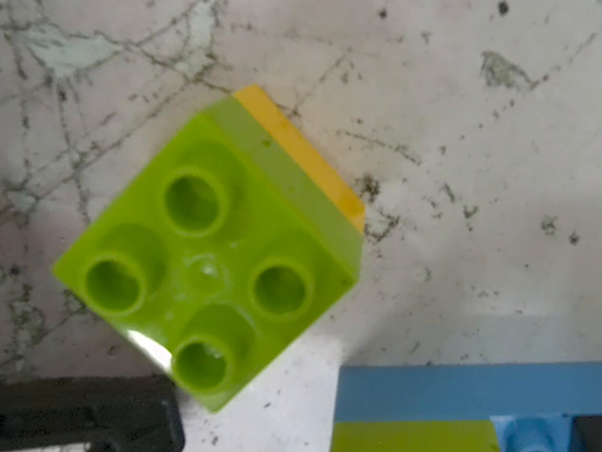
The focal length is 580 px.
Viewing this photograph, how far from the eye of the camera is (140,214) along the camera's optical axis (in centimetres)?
8.7

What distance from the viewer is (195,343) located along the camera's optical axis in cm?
9.1

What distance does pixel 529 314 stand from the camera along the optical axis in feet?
0.406

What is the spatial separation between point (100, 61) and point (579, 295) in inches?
4.25

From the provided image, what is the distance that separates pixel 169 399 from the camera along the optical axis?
0.430ft

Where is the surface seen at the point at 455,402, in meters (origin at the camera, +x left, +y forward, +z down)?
(-0.032, 0.116, 0.034)

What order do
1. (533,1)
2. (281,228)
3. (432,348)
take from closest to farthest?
(281,228) < (533,1) < (432,348)

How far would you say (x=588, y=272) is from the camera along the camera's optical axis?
0.391 ft

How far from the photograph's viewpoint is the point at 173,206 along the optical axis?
0.083 m

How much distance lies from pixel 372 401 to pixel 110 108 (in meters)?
0.075

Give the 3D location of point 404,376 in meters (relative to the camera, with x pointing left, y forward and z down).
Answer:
(-0.024, 0.127, 0.031)

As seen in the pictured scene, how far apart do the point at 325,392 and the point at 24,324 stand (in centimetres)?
6.6

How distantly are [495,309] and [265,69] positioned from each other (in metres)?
0.068

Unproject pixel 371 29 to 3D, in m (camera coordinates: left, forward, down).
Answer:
(-0.014, 0.112, -0.035)

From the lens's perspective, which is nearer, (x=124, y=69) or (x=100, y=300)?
(x=100, y=300)

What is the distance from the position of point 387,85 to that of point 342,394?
0.060 metres

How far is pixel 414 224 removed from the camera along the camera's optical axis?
0.399 feet

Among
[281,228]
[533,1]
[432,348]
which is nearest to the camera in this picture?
[281,228]

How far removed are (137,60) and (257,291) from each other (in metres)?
0.057

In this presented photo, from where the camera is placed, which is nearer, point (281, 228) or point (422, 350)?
point (281, 228)

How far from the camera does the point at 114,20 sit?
0.390 feet

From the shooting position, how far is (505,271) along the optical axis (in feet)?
0.400
